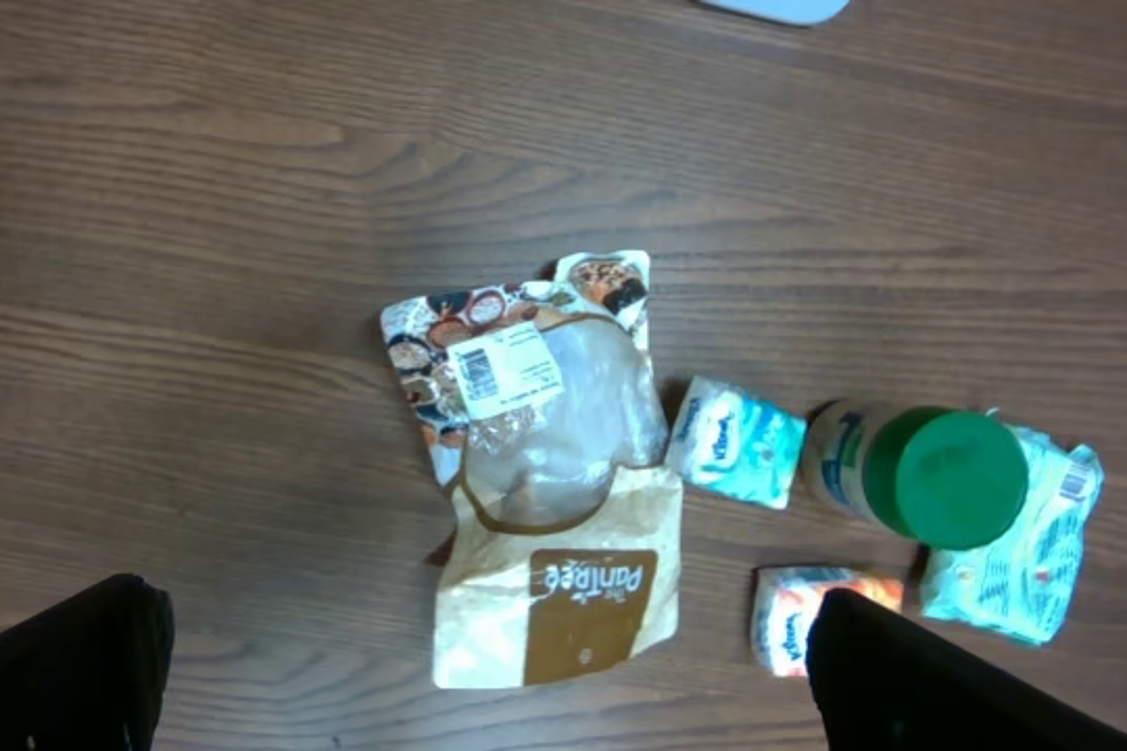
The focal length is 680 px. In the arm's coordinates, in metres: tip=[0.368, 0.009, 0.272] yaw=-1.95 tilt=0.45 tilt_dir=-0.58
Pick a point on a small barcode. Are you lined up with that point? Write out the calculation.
Small barcode: at (478, 378)
Spot straight below the gripper: (435, 437)
Error right in the image ~ 0.020 m
Error up in the image ~ 0.029 m
Image right, in the arm's axes = (cos(yaw), sin(yaw)) = (cos(-1.95), sin(-1.95)) = (-0.370, -0.929)
Image up, in the arm's axes = (-sin(yaw), cos(yaw)) = (0.929, -0.370)
Move = error right * image right + error up * image up = 0.020 * (-0.370, -0.929) + 0.029 * (0.929, -0.370) = (0.020, -0.029) m
Goal = tip + move = (0.368, 0.009) + (0.020, -0.029) = (0.388, -0.020) m
Distance to move = sqrt(0.020**2 + (-0.029)**2) = 0.035 m
Lined up (within 0.02 m)? 0.035 >= 0.02, so no
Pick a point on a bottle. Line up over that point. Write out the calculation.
Bottle: at (921, 468)
Spot straight below the gripper: (435, 437)
Error right in the image ~ 0.221 m
Error up in the image ~ -0.009 m
Image right, in the arm's axes = (cos(yaw), sin(yaw)) = (cos(-1.95), sin(-1.95)) = (-0.370, -0.929)
Image up, in the arm's axes = (-sin(yaw), cos(yaw)) = (0.929, -0.370)
Move = error right * image right + error up * image up = 0.221 * (-0.370, -0.929) + (-0.009) * (0.929, -0.370) = (-0.090, -0.202) m
Goal = tip + move = (0.368, 0.009) + (-0.090, -0.202) = (0.278, -0.193) m
Distance to move = sqrt((-0.090)**2 + (-0.202)**2) = 0.221 m
Lined up to begin with (within 0.02 m)? 0.221 >= 0.02, so no
